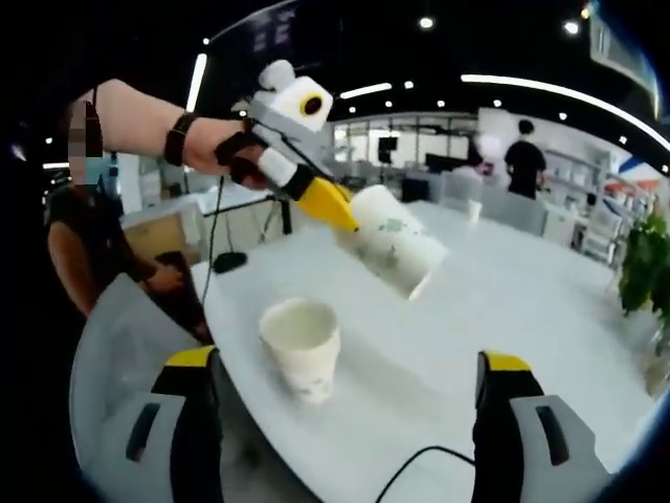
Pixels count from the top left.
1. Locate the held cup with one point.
393,252
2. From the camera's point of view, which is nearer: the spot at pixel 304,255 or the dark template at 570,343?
dark template not found
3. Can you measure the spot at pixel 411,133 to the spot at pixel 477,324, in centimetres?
around 582.0 cm
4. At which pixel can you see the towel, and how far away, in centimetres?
no towel in this image
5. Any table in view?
yes
